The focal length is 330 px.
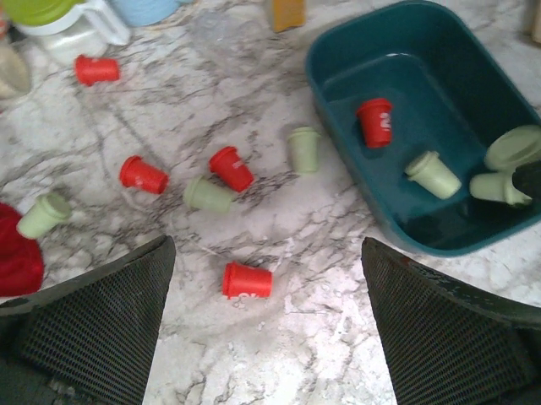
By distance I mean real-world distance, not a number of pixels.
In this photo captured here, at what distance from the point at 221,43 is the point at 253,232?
0.243m

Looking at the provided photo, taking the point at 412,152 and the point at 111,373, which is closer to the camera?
the point at 111,373

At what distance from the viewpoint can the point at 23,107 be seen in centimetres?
40.3

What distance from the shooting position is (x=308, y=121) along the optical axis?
1.218 ft

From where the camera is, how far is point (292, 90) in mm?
384

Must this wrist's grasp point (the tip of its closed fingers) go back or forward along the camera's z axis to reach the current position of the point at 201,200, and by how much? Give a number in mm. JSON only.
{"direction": "forward", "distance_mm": 174}

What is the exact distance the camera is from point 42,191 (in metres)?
0.369

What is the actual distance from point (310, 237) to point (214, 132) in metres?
0.160

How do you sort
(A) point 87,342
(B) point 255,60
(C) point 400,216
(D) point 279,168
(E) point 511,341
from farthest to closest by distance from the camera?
(B) point 255,60 → (D) point 279,168 → (C) point 400,216 → (A) point 87,342 → (E) point 511,341

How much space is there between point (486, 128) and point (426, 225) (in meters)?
0.119

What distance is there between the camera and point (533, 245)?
1.039 ft

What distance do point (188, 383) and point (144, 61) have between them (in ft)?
1.214

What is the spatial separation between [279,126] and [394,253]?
279mm

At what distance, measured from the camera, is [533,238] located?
12.56 inches

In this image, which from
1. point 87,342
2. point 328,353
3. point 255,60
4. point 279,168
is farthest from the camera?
point 255,60

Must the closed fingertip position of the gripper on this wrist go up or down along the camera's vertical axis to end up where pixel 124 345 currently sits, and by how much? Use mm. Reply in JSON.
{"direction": "down", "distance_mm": 27}

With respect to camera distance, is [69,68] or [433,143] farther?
[69,68]

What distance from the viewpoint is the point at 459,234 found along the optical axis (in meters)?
0.317

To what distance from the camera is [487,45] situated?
38.4 centimetres

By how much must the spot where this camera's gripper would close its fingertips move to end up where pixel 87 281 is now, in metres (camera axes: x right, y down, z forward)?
(-0.045, 0.004, -0.057)

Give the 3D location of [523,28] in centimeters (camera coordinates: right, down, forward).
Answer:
(29.9, -20.8, 38.8)

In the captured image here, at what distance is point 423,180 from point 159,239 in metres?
0.259

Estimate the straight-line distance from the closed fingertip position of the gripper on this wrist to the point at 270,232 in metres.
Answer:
0.189

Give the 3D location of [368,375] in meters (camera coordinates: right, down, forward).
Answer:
(0.088, 0.154, 0.294)

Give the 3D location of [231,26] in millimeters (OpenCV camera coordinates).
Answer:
(-49, -224, 415)

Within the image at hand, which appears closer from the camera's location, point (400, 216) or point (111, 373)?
point (111, 373)

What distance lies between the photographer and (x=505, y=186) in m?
0.287
